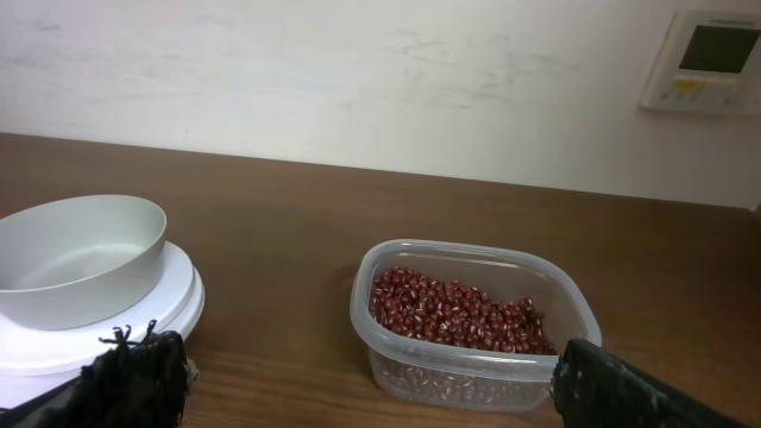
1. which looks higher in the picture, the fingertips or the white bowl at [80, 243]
the white bowl at [80, 243]
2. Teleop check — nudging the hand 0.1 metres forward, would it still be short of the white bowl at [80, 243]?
yes
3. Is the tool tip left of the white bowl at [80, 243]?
no
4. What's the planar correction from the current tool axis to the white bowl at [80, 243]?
0.247 metres to the left and 0.082 metres down
